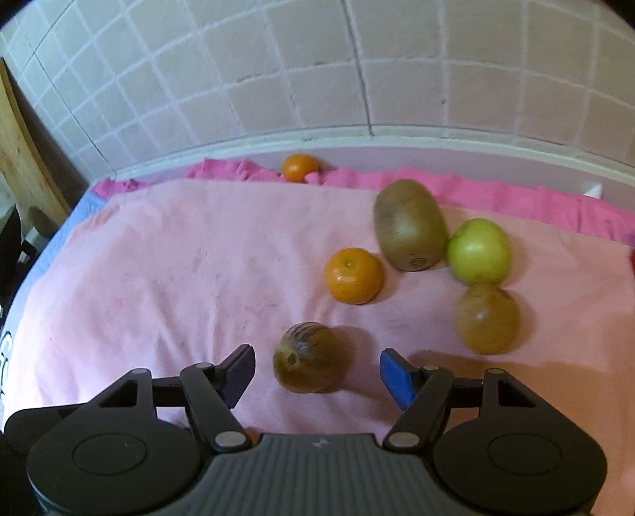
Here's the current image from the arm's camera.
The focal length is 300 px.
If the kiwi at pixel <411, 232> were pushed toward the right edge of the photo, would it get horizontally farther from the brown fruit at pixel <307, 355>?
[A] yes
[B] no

[A]

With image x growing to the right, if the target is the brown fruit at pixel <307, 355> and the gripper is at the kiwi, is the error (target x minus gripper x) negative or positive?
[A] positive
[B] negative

[B]

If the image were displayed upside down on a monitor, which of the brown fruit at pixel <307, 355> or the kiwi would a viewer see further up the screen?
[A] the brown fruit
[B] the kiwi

[A]

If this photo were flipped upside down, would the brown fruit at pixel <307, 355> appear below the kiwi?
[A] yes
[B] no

[B]

